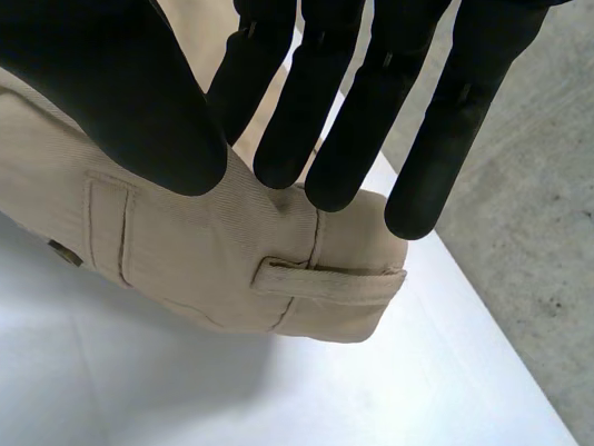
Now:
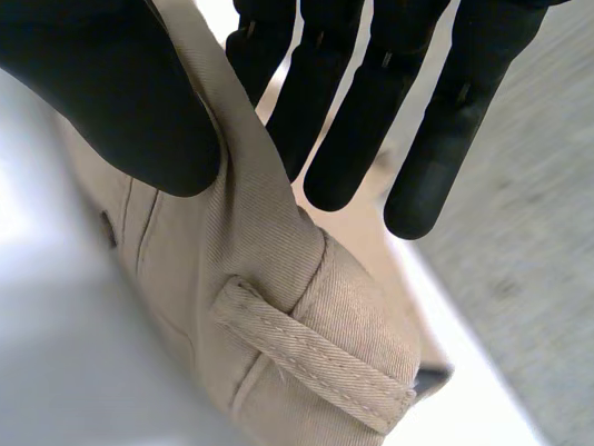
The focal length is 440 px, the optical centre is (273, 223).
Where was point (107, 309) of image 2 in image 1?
[131, 386]
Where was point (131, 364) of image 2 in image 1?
[150, 435]
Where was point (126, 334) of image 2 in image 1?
[146, 407]
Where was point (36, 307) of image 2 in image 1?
[71, 392]
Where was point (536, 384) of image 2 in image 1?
[588, 406]
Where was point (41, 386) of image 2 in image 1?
out of view
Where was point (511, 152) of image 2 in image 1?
[562, 165]
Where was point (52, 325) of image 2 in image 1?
[85, 407]
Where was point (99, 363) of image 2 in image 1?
[122, 437]
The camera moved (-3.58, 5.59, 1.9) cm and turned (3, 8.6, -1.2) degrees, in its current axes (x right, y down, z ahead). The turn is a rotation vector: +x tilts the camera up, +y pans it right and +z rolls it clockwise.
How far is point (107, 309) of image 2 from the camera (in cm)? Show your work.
Match in image 1: (131, 386)
Lens distortion: small
Corrected for the turn = (131, 386) rotated by (-3, -8.6, 1.2) degrees = (46, 420)
Parallax in y = 420 - 309 = 111 px
Pixels from centre = 420 - 223 = 197 px
Depth = (focal length · move down - pixels from centre · move ahead) / parallax = (440 · 5.59 - 197 · 1.9) / 111 = (2459.6 - 374.3) / 111 = 2085.3 / 111 = 18.8 cm
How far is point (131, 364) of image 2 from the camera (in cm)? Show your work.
Match in image 1: (150, 435)
Lens distortion: small
Corrected for the turn = (150, 435) rotated by (-3, -8.6, 1.2) degrees = (65, 474)
Parallax in y = 474 - 364 = 110 px
Pixels from centre = 474 - 223 = 251 px
Depth = (focal length · move down - pixels from centre · move ahead) / parallax = (440 · 5.59 - 251 · 1.9) / 110 = (2459.6 - 476.9) / 110 = 1982.7 / 110 = 18.0 cm
